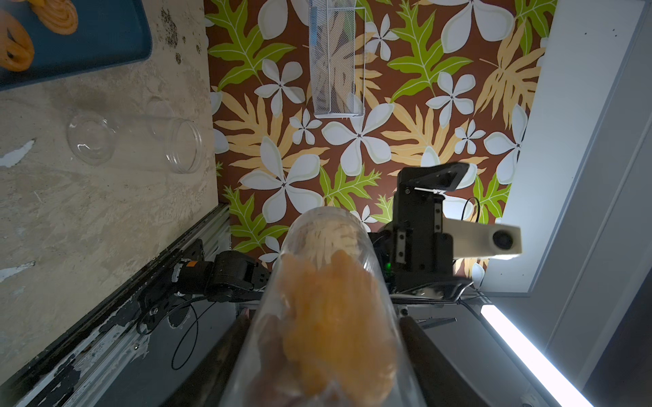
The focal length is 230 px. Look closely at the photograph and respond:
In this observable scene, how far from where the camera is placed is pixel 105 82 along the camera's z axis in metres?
0.29

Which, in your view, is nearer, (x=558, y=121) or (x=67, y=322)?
(x=67, y=322)

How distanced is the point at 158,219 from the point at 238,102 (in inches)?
15.69

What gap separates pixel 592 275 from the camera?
1.49 m

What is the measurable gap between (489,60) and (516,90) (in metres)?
0.12

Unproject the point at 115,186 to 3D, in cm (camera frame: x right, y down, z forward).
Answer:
(-29.2, -2.0, 31.9)

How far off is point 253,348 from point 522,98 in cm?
93.0

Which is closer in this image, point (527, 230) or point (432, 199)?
point (432, 199)

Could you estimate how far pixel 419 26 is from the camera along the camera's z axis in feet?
2.05

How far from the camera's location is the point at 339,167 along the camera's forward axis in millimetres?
721

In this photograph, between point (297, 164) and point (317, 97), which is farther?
point (297, 164)

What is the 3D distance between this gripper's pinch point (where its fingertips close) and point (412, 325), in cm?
3.5

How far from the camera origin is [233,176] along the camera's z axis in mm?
727

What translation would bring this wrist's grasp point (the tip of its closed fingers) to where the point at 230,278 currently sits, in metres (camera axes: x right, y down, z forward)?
(-0.180, 0.088, 0.339)

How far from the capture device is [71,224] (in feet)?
0.86

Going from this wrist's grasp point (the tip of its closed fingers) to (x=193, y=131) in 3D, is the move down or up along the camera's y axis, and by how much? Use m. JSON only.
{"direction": "up", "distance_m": 0.135}

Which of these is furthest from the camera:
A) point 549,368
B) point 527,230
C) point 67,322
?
point 527,230

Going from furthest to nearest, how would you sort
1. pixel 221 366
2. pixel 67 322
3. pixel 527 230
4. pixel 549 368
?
pixel 527 230
pixel 549 368
pixel 67 322
pixel 221 366

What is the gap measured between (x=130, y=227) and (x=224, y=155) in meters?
0.40

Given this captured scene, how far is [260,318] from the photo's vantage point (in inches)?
2.90

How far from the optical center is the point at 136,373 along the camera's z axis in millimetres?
365

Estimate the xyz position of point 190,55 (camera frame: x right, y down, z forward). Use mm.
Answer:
(-290, -296, 493)

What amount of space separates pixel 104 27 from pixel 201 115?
26.6 cm

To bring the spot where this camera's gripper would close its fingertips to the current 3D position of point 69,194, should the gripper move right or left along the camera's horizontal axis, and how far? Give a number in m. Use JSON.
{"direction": "left", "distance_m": 0.289}

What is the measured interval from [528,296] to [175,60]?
4.589ft

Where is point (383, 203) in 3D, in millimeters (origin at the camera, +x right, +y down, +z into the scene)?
(196, 7, 754)

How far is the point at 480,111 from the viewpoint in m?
0.69
